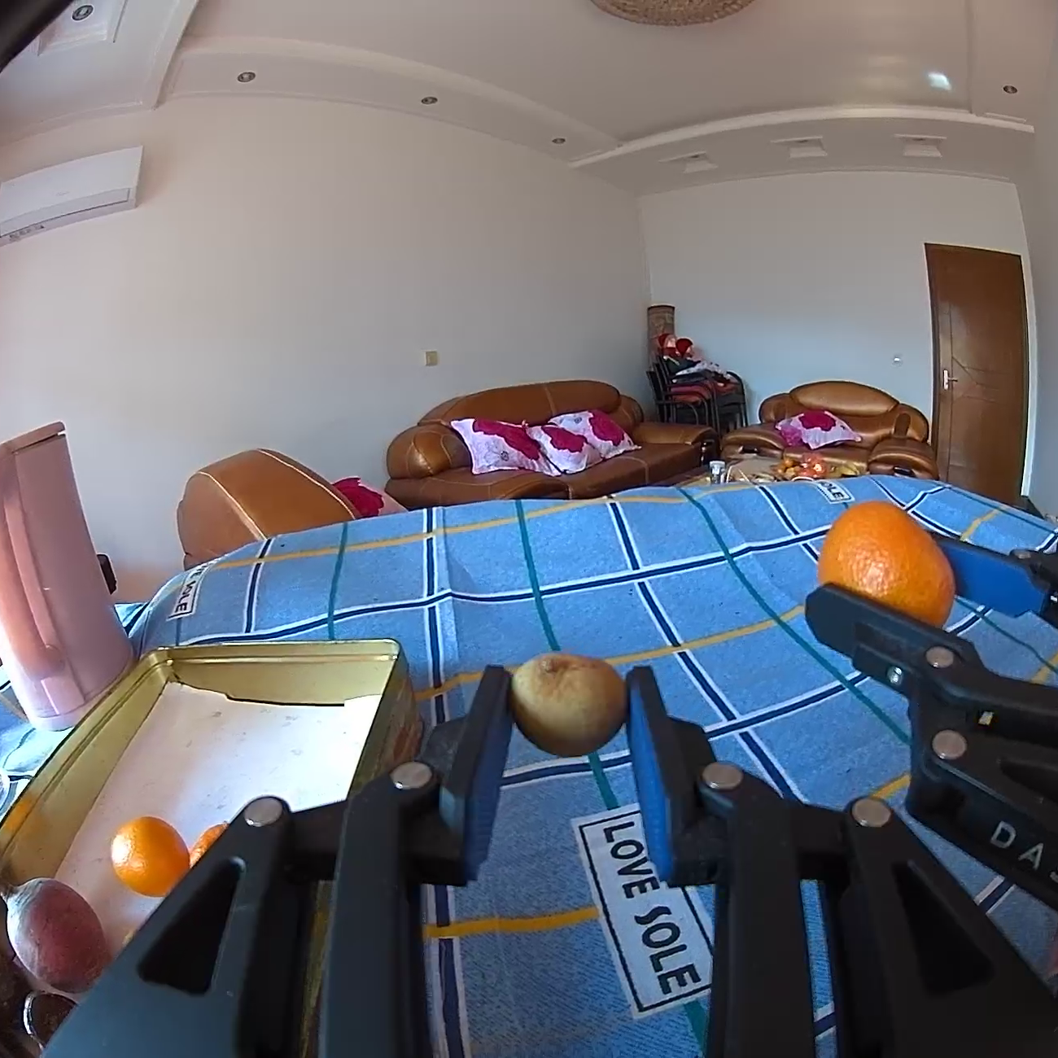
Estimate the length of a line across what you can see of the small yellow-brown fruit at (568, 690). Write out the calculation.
Real span: about 2.4 cm
Opposite edges: (568, 653), (568, 757)
Span in the image = 757 - 653 = 104 px
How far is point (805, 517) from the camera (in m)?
0.421
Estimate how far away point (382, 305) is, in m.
2.407
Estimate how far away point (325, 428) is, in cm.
232.8
